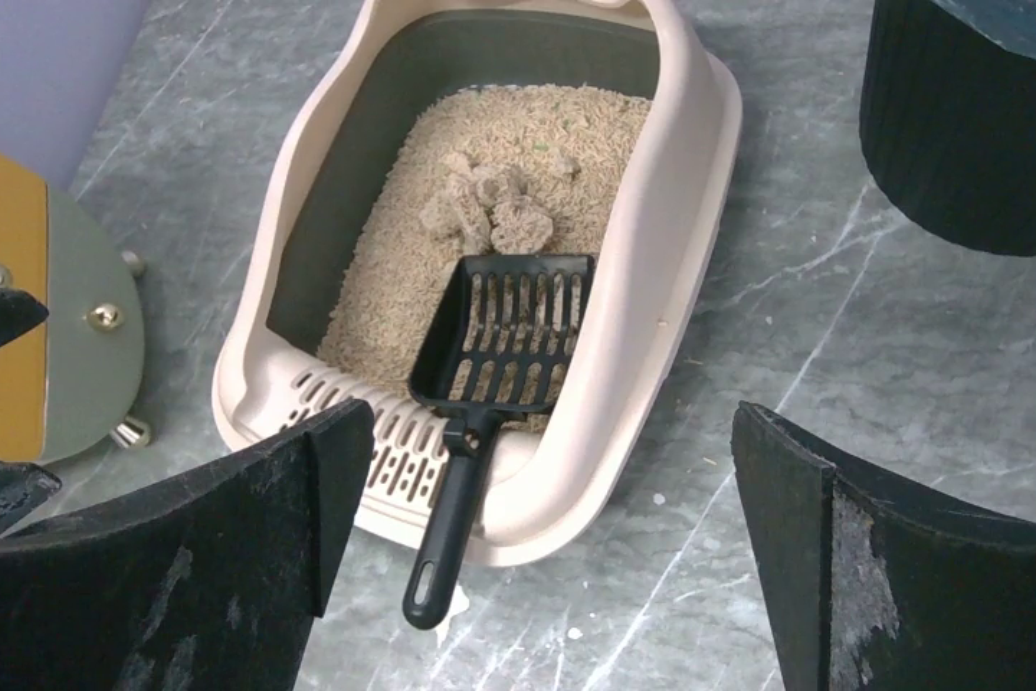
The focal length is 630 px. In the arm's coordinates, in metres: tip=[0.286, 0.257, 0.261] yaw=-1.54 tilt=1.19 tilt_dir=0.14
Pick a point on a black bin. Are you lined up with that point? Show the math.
Black bin: at (1018, 146)
Spot straight below the gripper: (677, 494)
Gap right in the picture: about 0.170 m
Gap up in the picture: about 0.137 m
Picture right, in the arm's axes = (cos(yaw), sin(yaw)) = (cos(-1.54), sin(-1.54)) = (0.031, -1.000)
Picture up, in the arm's axes = (-sin(yaw), cos(yaw)) = (1.000, 0.031)
Move = gap right * picture right + gap up * picture up = 0.170 * (0.031, -1.000) + 0.137 * (1.000, 0.031) = (0.142, -0.166) m
Goal = tip + move = (0.286, 0.257) + (0.142, -0.166) = (0.428, 0.091) m
Length of the move = sqrt(0.142^2 + (-0.166)^2) = 0.218 m
Lined up (within 0.02 m)? 0.218 >= 0.02, so no
